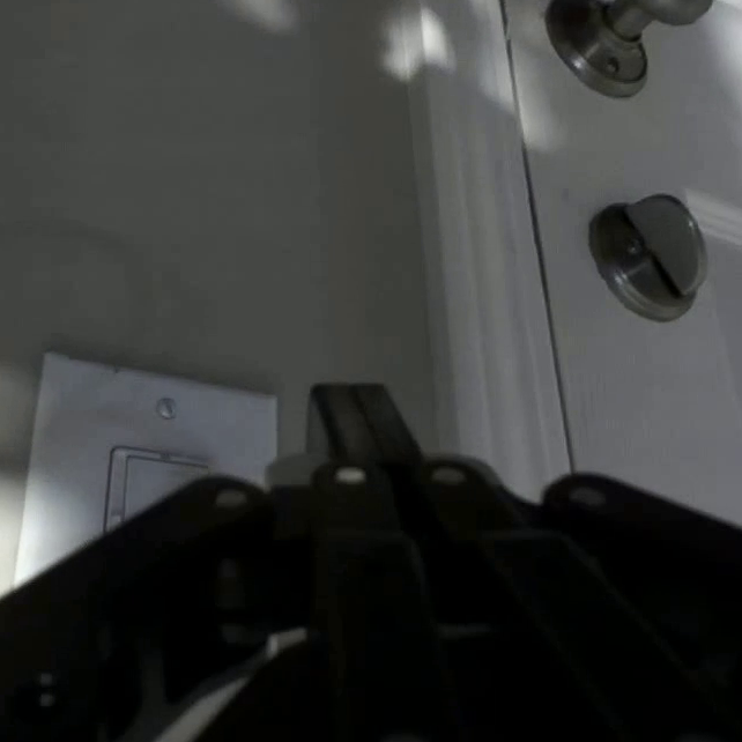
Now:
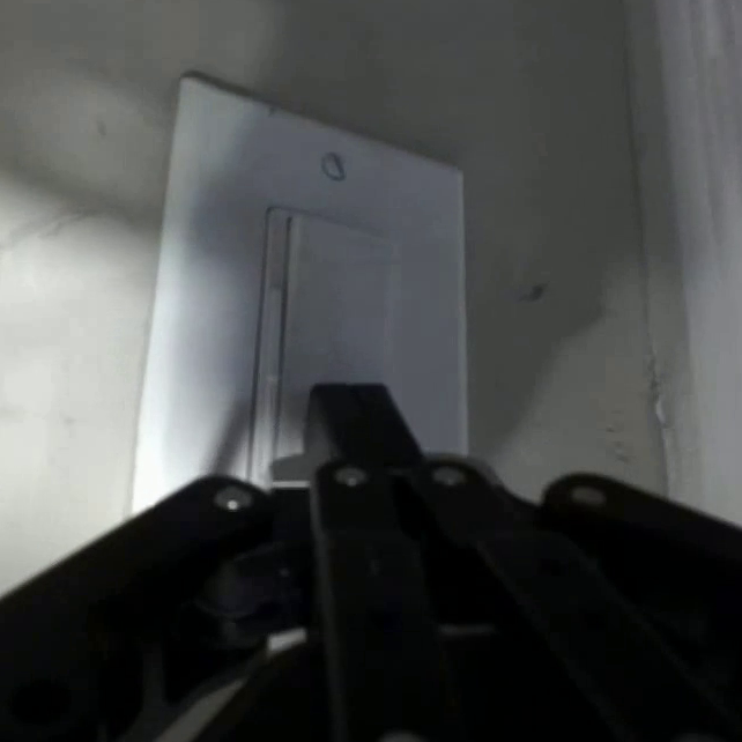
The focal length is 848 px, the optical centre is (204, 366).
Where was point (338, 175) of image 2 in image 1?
[169, 415]
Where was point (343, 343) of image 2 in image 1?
hidden
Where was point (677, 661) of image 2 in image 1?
on the gripper
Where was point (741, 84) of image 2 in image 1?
[525, 291]
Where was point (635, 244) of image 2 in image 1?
[431, 436]
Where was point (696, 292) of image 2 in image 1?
hidden
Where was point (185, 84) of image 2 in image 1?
[47, 357]
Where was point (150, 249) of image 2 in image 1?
[19, 490]
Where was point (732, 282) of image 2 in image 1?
[513, 461]
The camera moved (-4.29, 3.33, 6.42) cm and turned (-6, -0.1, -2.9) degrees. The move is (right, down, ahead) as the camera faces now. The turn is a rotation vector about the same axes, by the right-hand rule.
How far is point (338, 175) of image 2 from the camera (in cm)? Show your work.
In image 1: (169, 415)
Lens distortion: small
With the camera's turn undone = (169, 415) rotated by (6, 0.1, 2.9) degrees = (170, 324)
Parallax in x = 170 - 338 = -168 px
Pixels from centre = 170 - 204 = -34 px
Depth = (focal length * move right - pixels from centre * move ahead) / parallax = (848 * (-4.29) - (-34) * 6.42) / (-168) = (-3637.92 - (-218.28)) / (-168) = -3419.64 / (-168) = 20.4 cm
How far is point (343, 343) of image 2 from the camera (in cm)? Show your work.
In image 1: hidden, so can't triangulate
Depth by eye ~ 19.8 cm
